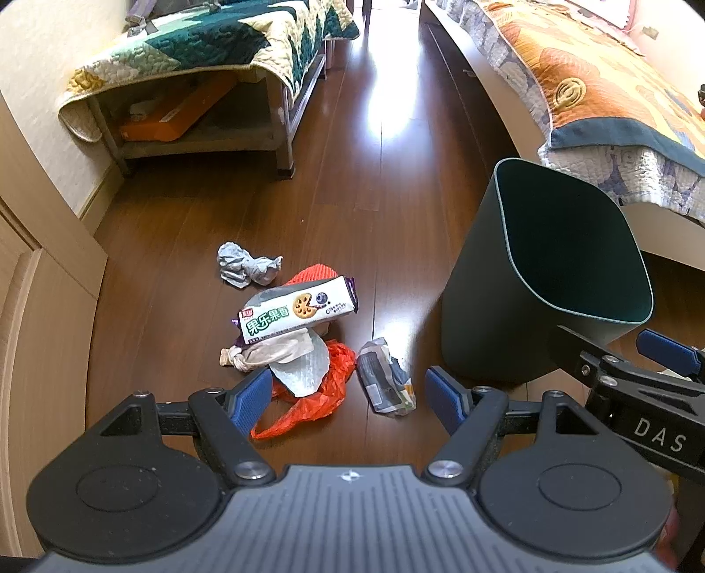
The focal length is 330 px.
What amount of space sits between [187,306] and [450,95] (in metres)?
1.002

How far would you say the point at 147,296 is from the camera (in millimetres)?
528

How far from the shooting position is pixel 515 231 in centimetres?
42.7

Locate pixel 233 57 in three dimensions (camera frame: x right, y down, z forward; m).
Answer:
(-0.191, -0.376, 0.416)

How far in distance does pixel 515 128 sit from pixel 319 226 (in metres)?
0.438

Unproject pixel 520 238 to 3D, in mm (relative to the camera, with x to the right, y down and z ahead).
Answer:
(246, -74, 437)

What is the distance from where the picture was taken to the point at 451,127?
833 mm

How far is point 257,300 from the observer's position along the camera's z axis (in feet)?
1.496

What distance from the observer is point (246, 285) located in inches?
21.43

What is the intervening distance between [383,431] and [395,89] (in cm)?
98.0

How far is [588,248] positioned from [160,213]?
0.796 metres

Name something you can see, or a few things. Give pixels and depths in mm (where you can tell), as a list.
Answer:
- cupboard [40, 282]
- white biscuit packet [297, 313]: 442 mm
- red plastic bag [317, 397]: 413 mm
- low bench [281, 128]: 574 mm
- dark green bin [542, 282]: 480 mm
- crumpled grey wrapper [385, 378]: 451 mm

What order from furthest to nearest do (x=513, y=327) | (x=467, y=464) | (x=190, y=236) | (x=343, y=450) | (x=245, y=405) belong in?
(x=190, y=236)
(x=343, y=450)
(x=513, y=327)
(x=245, y=405)
(x=467, y=464)

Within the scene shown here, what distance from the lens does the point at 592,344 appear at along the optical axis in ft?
0.351

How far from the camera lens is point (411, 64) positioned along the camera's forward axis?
1.052 meters

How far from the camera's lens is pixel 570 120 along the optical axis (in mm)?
339

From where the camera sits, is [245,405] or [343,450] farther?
[343,450]

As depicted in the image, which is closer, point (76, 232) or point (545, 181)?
point (545, 181)
